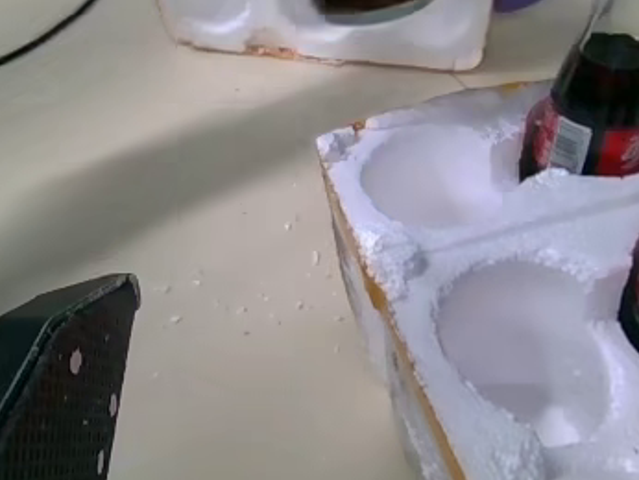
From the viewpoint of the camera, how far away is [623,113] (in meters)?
0.31

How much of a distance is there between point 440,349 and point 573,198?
0.10 meters

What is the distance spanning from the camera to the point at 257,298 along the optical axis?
0.40 metres

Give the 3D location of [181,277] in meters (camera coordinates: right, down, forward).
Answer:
(-0.079, 0.022, 0.414)

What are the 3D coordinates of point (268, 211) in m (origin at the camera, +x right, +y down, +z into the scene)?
(-0.031, -0.018, 0.448)

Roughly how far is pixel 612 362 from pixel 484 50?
342mm

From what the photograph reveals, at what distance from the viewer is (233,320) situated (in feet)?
1.28

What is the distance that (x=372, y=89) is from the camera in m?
0.54

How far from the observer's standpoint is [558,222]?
302 millimetres

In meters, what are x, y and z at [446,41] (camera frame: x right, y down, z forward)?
(0.090, -0.142, 0.527)

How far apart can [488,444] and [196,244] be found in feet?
0.79

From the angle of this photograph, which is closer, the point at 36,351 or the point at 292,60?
the point at 36,351

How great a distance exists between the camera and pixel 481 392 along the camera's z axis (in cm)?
27.5

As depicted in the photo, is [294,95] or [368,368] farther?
[294,95]

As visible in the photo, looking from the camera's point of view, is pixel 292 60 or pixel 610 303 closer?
pixel 610 303

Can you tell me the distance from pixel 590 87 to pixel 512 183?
53 millimetres

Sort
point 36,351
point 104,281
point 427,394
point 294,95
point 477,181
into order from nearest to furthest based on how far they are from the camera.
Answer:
1. point 36,351
2. point 104,281
3. point 427,394
4. point 477,181
5. point 294,95

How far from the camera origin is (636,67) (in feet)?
0.98

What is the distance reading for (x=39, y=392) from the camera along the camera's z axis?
6.6 centimetres

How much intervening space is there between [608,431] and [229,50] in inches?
16.12

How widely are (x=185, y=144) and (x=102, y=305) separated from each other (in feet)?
1.40

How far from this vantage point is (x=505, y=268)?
0.29m

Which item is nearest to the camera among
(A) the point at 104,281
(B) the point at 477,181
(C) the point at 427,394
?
(A) the point at 104,281
